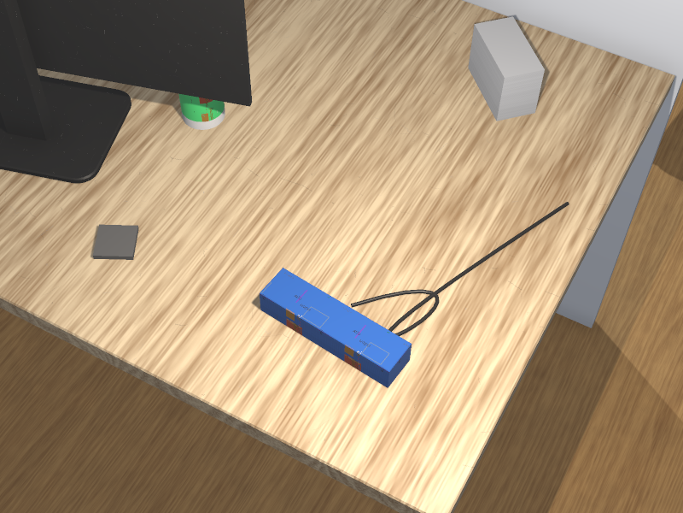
[request] Let me know the depth of the surface at (177, 427). Report lengths in feet. A rough figure will do.
[reply] The scene depth at the surface at (177, 427) is 6 ft.
[request] The box seen at (335, 327) vs the block seen at (505, 68): is the first one farther from the camera? Answer yes or no.
[reply] No
[request] Does the surface at (275, 311) or the surface at (361, 42) sit farther from the camera?
[reply] Between the surface at (275, 311) and the surface at (361, 42), the one lying at greater depth is the surface at (361, 42).
[request] camera to the surface at (18, 464) distance pls
Report lengths in feet. A rough figure will do.
[reply] From the viewpoint of this photo, the surface at (18, 464) is 6 ft away.
